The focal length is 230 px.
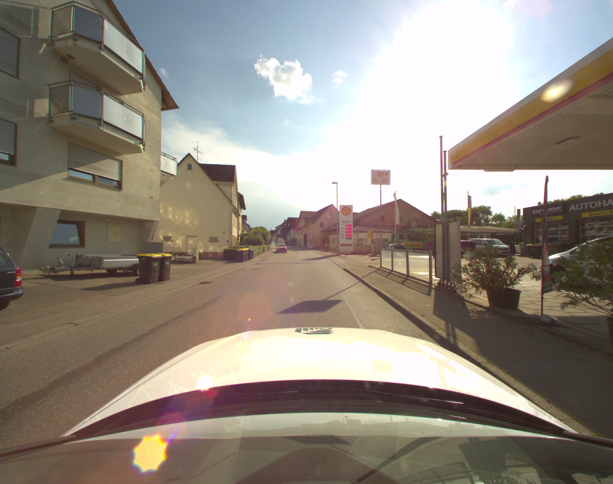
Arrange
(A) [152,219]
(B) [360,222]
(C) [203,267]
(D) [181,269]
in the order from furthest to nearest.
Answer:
(B) [360,222] → (C) [203,267] → (D) [181,269] → (A) [152,219]

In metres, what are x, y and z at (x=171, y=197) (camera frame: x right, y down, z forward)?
(-13.60, -4.17, 22.31)

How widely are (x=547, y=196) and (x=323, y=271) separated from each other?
9.54 meters

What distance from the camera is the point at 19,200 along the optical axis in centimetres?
742

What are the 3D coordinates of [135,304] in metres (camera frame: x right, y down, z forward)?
(-4.54, 1.62, 5.94)

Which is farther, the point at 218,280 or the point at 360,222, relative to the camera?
the point at 360,222

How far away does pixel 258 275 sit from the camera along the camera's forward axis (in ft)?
36.5

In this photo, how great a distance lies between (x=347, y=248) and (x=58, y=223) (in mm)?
25008

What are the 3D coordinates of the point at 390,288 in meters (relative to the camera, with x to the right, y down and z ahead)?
(2.35, 1.41, 6.79)

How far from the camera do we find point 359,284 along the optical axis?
27.0 ft

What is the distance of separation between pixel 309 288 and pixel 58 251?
1019 cm

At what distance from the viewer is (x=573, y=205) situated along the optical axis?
19.6 meters

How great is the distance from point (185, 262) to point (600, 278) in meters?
19.4

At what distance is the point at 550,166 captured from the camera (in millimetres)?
10144

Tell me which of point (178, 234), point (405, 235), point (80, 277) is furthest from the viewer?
point (405, 235)

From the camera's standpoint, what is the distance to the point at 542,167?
1015 centimetres

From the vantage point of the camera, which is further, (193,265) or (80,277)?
(193,265)

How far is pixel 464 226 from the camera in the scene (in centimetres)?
5536

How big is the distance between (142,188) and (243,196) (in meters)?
19.2

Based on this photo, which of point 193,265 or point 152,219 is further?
point 193,265

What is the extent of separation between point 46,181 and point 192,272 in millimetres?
6307

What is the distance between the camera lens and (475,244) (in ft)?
79.1

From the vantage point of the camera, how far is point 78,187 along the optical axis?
8.94 m
